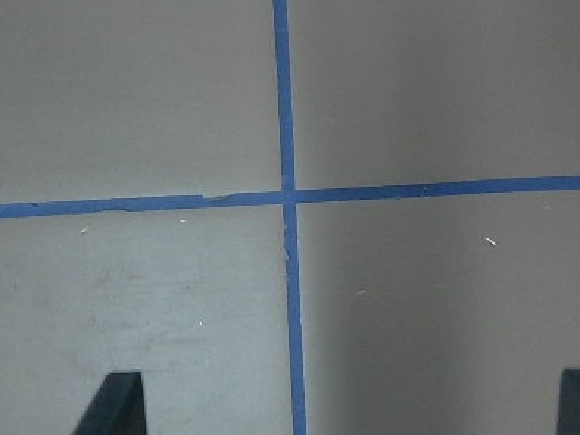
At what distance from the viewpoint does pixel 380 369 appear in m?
0.507

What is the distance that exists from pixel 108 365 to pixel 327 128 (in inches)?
9.48

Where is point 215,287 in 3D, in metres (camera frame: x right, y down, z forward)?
(-0.055, 0.052, 0.508)

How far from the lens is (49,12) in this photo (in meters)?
0.502

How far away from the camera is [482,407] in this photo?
1.662 feet

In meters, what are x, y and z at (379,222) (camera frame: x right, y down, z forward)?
(0.066, 0.004, 0.504)

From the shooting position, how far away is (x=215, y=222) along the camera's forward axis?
1.661ft

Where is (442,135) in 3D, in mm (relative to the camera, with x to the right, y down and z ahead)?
(112, -60, 501)

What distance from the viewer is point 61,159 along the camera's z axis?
506 millimetres

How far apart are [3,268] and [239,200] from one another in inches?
7.21

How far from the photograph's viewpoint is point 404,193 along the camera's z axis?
19.80 inches

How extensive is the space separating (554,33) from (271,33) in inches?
8.11

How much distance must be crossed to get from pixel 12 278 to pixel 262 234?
19.0cm

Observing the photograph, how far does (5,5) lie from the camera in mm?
502

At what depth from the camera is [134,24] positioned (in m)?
0.501

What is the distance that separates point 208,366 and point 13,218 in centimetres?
18.2

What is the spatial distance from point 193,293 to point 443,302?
0.610 feet

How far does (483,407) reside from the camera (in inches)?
19.94
